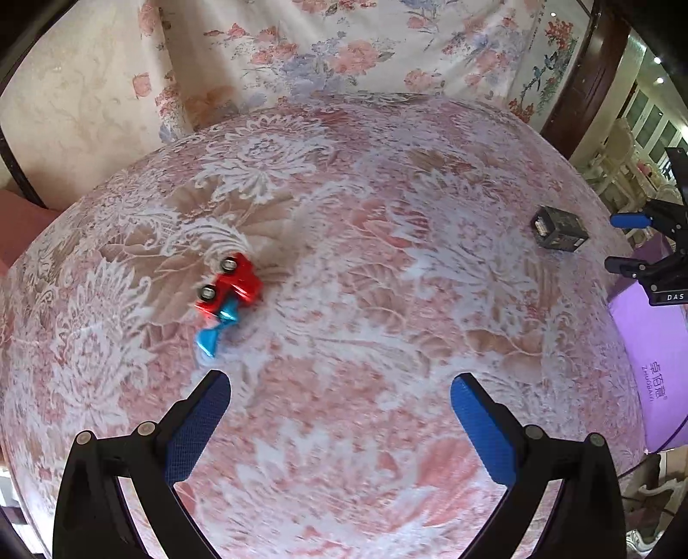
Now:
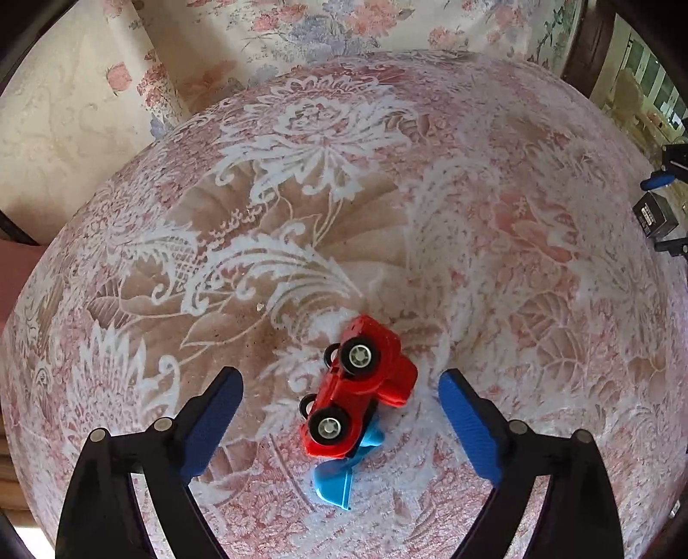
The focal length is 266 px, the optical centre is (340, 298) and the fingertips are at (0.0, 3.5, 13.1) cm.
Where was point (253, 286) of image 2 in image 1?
[200, 244]
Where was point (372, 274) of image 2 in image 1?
[260, 242]
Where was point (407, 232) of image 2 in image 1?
[286, 222]
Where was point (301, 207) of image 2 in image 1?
[236, 205]
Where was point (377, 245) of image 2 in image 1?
[267, 228]
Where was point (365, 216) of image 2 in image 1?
[267, 213]
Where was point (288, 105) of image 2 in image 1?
[252, 138]
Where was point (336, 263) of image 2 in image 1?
[244, 235]
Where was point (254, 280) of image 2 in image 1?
[202, 241]
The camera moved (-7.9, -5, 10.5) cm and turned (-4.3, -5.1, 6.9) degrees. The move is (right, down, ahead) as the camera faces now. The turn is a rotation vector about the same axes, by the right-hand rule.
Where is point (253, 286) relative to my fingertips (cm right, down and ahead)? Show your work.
In image 1: (200, 244)
Lens distortion: too large to triangulate
Depth ≈ 13.9 cm
Right of the camera ≈ -4.7 cm
Down from the camera ≈ -0.6 cm
From the fingertips = (right, down, depth) - fingertips = (-4.7, -0.6, 13.9) - (0.0, 3.5, 13.1) = (-4.7, -4.1, 0.8) cm
If I closed now, would that point be between the fingertips? no
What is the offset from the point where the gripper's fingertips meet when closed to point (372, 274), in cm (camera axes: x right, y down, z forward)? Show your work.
In image 1: (260, 242)
Lens distortion: too large to triangulate
Depth ≈ 13.9 cm
Right of the camera = (x - centre x) * depth / focal length = (372 - 340) * 13.9 / 266 = 1.7 cm
Down from the camera = (y - centre y) * depth / focal length = (274 - 298) * 13.9 / 266 = -1.3 cm
From the fingertips = (right, down, depth) - fingertips = (1.7, -1.3, 13.9) - (0.0, 3.5, 13.1) = (1.7, -4.8, 0.8) cm
If I closed now, would that point be between the fingertips? no
